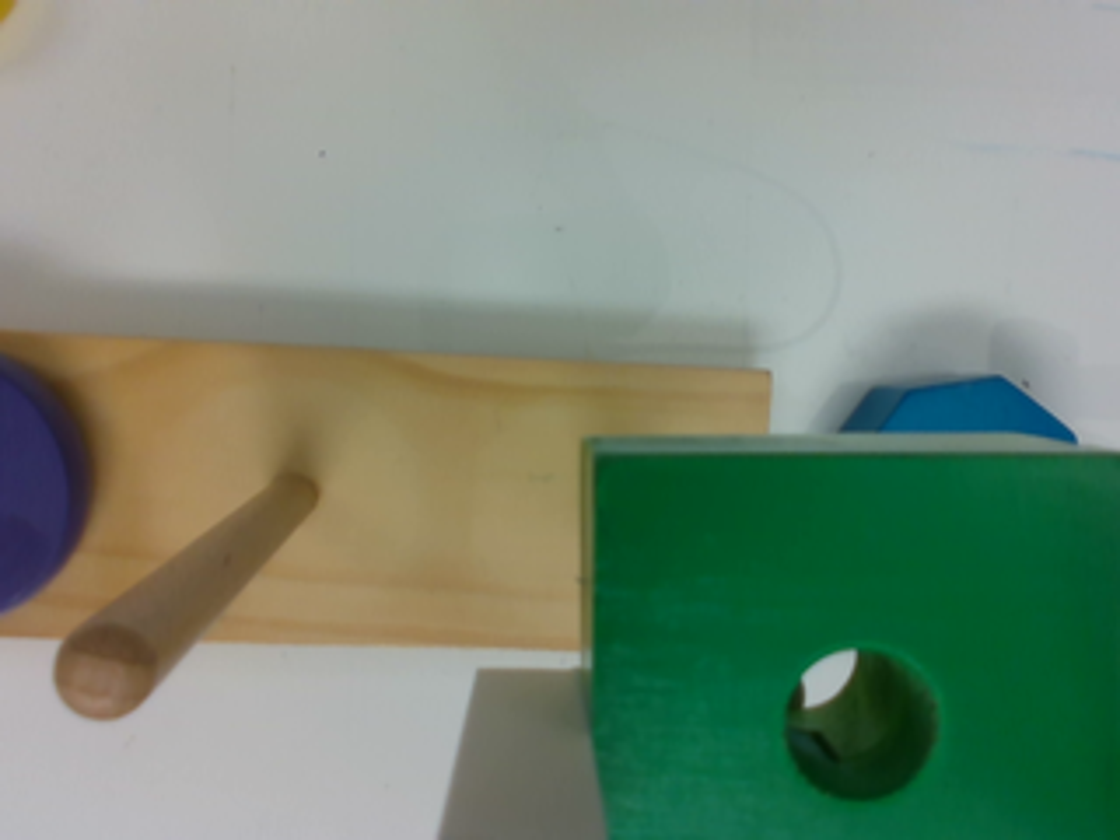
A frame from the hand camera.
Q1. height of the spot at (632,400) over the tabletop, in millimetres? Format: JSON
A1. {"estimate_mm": 20}

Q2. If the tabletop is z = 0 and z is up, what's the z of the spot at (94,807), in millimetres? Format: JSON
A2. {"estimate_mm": 0}

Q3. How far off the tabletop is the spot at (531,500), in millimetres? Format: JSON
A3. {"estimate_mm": 20}

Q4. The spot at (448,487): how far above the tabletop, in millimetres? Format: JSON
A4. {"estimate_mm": 20}

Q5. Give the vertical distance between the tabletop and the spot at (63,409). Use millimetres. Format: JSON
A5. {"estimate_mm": 25}

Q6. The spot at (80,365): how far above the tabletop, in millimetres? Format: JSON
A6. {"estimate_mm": 21}

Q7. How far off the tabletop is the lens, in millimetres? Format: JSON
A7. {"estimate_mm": 332}

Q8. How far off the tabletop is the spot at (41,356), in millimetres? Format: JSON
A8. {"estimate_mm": 21}

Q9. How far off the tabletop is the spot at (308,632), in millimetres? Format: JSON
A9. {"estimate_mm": 19}

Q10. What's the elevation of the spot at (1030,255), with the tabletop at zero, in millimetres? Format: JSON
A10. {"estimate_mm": 0}

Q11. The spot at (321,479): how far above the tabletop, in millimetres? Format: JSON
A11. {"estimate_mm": 20}

